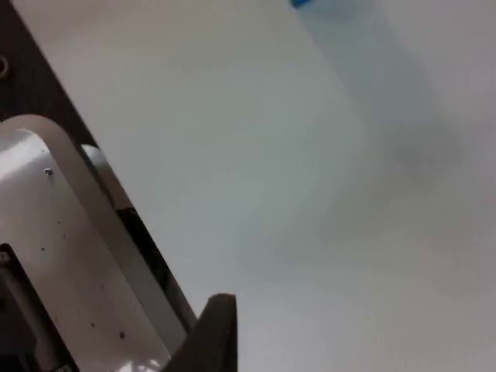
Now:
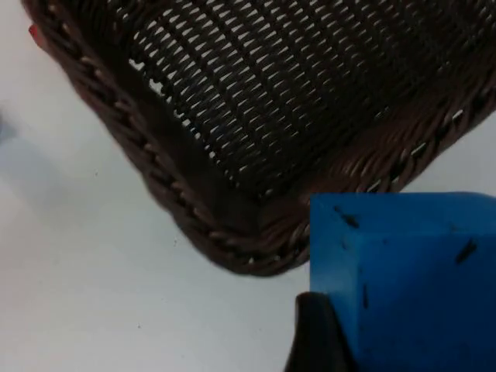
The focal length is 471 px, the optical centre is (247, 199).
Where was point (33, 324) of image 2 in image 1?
[279, 56]
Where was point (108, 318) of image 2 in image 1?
[349, 77]
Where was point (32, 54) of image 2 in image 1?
out of view
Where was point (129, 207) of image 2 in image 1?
out of view
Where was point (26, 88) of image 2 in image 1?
out of view
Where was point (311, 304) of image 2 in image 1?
on the gripper
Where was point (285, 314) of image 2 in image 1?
out of view
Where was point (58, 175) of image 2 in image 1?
out of view
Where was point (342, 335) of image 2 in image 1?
on the gripper
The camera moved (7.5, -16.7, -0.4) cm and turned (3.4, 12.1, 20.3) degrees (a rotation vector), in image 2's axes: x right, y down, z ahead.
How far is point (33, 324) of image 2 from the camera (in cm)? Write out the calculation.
Match in image 1: (279, 56)
Lens distortion: small
With the camera's turn undone = (279, 56) rotated by (-3.4, -12.1, -20.3) degrees = (134, 99)
Shift in y = 99 - 324 = -225 px
Pixels from centre = 99 - 199 = -100 px
Depth = (focal length × move down - pixels from centre × move ahead) / shift = (471 × (-16.7) - (-100) × (-0.4)) / (-225) = (-7865.7 - 40) / (-225) = -7905.7 / (-225) = 35.1 cm
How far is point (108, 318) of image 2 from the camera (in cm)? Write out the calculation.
Match in image 1: (349, 77)
Lens distortion: small
With the camera's turn undone = (349, 77) rotated by (-3.4, -12.1, -20.3) degrees = (207, 98)
Shift in y = 98 - 318 = -220 px
Pixels from centre = 98 - 199 = -101 px
Depth = (focal length × move down - pixels from centre × move ahead) / shift = (471 × (-16.7) - (-101) × (-0.4)) / (-220) = (-7865.7 - 40.4) / (-220) = -7906.1 / (-220) = 35.9 cm
